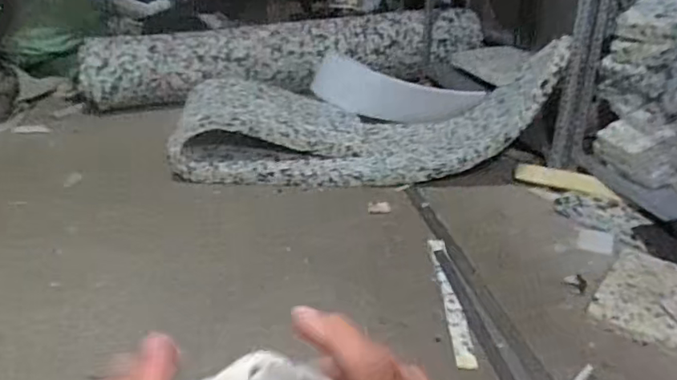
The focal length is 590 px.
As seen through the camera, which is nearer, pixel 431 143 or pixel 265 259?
pixel 265 259

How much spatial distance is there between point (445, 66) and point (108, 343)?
1.883m

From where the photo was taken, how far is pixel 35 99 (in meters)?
2.420

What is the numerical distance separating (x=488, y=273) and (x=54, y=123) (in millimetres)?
1720

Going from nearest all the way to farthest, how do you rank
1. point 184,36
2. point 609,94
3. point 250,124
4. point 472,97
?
point 609,94 → point 250,124 → point 472,97 → point 184,36

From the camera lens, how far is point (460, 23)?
2.620 m

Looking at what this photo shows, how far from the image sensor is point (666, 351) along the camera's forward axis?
1157mm

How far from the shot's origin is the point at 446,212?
1653 mm

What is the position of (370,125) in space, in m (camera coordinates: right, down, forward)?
(0.116, -0.230, 2.100)

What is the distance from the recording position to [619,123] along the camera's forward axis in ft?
5.117

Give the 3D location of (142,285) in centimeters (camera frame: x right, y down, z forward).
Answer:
(-46.4, 22.7, 139.6)

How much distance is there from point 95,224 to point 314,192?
0.616m

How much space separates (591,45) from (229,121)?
1029mm

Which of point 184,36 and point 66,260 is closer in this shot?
point 66,260

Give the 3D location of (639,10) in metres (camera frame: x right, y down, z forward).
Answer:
(0.741, -0.441, 1.452)

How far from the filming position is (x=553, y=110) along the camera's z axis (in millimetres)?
1721

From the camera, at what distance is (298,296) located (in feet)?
4.485

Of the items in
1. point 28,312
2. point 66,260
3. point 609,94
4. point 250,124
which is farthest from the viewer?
point 250,124

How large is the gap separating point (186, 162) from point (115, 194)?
0.240 m

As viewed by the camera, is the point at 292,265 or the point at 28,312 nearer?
the point at 28,312

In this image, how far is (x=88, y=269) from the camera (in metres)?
1.373

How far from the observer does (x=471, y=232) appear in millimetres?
1574

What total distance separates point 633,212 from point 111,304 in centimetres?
130.3
